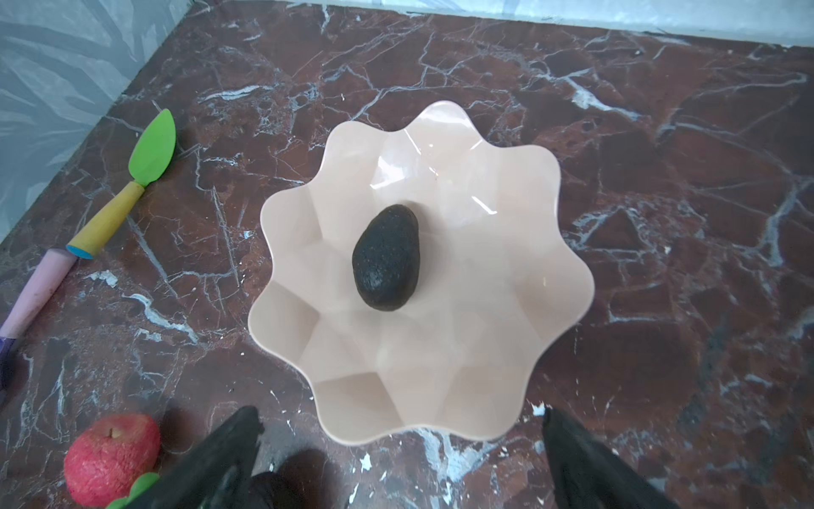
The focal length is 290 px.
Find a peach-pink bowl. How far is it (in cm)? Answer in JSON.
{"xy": [427, 364], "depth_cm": 22.5}
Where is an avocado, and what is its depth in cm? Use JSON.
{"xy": [386, 260], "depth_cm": 22.2}
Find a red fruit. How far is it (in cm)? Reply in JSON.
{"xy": [114, 451], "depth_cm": 22.8}
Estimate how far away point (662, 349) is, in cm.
21.9
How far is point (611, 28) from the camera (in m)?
0.329
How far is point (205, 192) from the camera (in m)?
0.362
